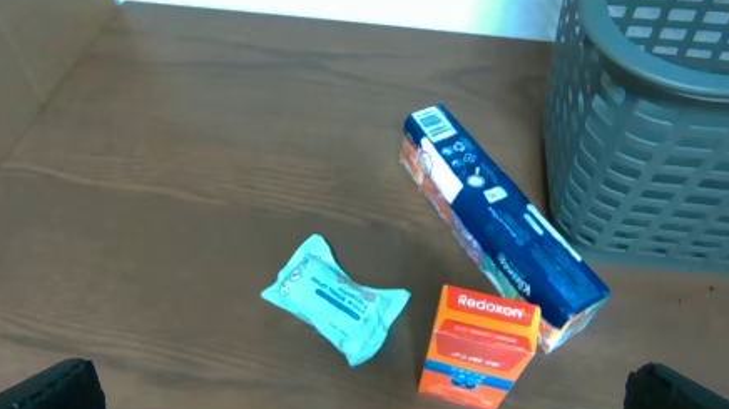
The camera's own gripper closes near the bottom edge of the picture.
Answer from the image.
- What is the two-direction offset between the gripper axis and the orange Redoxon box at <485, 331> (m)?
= right: 0.083; down: 0.168
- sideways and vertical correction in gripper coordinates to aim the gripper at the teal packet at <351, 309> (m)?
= left: 0.009; down: 0.232
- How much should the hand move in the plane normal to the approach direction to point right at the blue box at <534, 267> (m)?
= right: 0.150; down: 0.189
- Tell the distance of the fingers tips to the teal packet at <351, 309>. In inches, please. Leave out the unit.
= 15.7
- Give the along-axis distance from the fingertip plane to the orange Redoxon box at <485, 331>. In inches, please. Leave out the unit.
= 8.5
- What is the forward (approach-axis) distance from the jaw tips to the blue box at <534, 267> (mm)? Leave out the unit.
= 326
